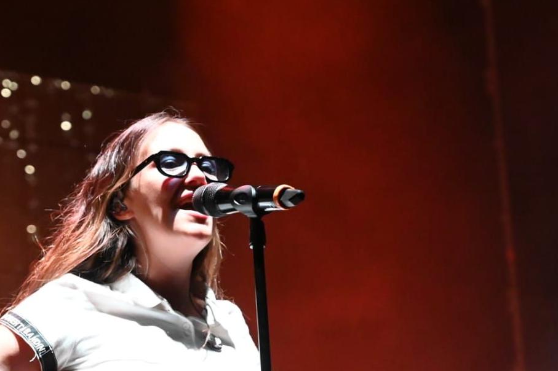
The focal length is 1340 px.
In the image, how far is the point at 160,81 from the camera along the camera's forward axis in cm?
511

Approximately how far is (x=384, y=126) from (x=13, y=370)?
3769 mm

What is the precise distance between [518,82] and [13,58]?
84.3 inches

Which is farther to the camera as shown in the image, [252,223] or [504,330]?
[504,330]

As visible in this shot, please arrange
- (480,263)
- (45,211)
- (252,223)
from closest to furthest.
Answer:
(252,223)
(45,211)
(480,263)

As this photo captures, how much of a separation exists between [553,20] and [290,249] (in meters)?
1.38

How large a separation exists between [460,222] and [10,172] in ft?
6.36

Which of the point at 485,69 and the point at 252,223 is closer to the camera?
the point at 252,223

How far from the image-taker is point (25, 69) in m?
4.84

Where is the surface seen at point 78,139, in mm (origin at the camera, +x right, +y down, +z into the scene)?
(-735, -169, 4898)

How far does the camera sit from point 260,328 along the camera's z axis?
76.4 inches

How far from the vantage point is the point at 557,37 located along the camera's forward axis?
5427 mm

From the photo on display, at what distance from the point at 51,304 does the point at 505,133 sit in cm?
401

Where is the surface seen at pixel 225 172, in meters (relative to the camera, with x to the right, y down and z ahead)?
(-0.09, -0.02, 2.13)

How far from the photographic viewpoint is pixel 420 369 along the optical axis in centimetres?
543

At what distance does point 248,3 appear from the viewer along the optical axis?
532 cm

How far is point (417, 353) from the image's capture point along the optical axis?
5.44 metres

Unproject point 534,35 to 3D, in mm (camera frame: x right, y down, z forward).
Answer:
(1031, -607, 5569)

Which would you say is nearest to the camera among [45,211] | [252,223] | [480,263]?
[252,223]

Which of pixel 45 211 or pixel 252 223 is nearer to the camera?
pixel 252 223

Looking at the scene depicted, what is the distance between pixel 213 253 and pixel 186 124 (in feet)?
0.76

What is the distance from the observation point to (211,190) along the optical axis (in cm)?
207

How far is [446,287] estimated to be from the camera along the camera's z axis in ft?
18.2
